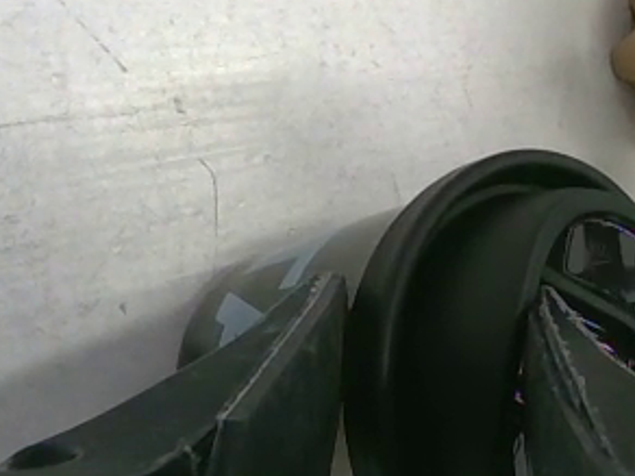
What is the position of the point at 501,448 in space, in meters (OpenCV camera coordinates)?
(0.028, 0.032, 0.129)

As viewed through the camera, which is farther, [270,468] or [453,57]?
[453,57]

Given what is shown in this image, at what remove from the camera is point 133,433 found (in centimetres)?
8.5

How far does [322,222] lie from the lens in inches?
9.94

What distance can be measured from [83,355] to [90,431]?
0.121 metres

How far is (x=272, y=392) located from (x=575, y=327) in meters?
0.045

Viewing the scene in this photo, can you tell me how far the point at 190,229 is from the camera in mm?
224

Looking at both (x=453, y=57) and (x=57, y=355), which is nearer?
(x=57, y=355)

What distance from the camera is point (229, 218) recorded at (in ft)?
0.761

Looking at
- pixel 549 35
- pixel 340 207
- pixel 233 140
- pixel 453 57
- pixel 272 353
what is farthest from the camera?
pixel 549 35

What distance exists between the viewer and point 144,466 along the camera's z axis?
0.243 ft

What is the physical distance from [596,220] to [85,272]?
4.59 inches

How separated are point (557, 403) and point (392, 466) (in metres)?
0.049

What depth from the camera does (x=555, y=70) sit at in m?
0.339

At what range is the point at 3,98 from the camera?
0.197m

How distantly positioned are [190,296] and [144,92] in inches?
2.04

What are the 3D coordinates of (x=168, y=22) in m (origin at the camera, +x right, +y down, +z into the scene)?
(-0.037, -0.055, 0.225)

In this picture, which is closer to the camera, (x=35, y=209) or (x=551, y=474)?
(x=551, y=474)

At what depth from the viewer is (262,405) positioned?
9.4 cm

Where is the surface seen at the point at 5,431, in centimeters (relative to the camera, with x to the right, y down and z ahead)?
(-6.4, 4.0, 19.2)

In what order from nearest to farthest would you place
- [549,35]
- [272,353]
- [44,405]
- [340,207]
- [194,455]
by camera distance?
1. [194,455]
2. [272,353]
3. [44,405]
4. [340,207]
5. [549,35]

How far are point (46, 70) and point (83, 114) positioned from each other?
0.012 meters

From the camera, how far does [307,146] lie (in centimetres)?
25.1
